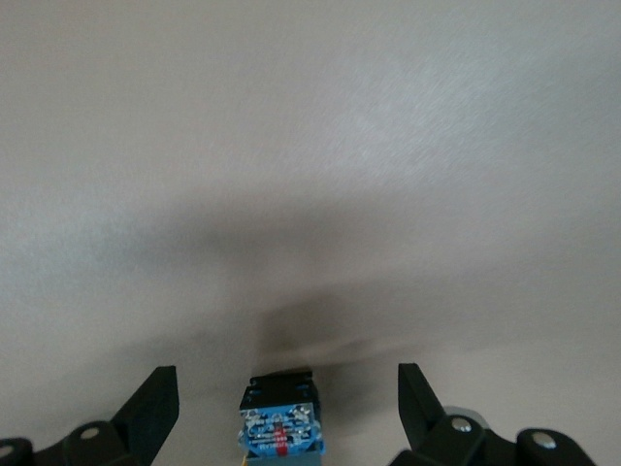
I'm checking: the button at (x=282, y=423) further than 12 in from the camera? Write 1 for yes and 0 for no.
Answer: 0
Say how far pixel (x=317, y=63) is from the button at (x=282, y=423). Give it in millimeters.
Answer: About 159 mm
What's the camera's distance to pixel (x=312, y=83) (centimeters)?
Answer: About 16.8 cm
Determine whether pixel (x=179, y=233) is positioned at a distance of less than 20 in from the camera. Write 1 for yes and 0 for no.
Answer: 1
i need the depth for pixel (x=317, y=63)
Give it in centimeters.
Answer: About 16.7 cm
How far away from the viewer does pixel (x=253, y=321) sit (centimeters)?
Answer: About 18.6 cm
